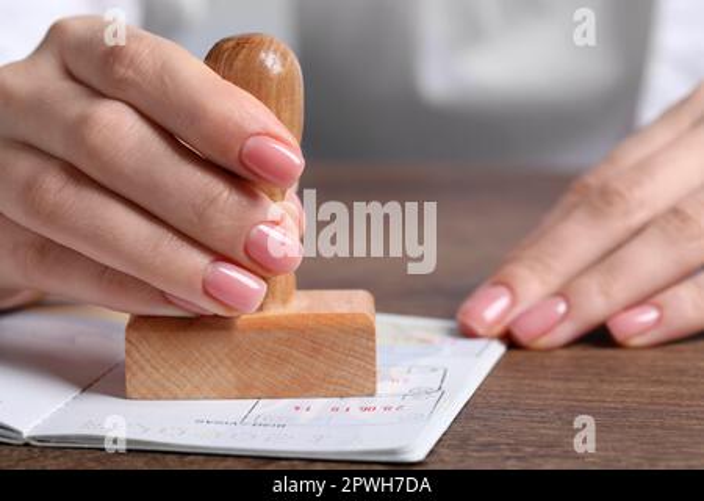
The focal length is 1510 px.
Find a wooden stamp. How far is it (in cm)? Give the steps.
Location: (285, 313)
Edges: (254, 395), (272, 38)
Size in pixels = √((272 - 254)² + (395 - 38)²) = 357 px
Actual size ≈ 8.5 cm
Depth = focal length · actual size / size in pixels = 1510 · 8.5 / 357 = 36.0 cm
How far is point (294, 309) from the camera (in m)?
0.365
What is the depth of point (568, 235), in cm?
45.1
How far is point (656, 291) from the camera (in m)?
0.437
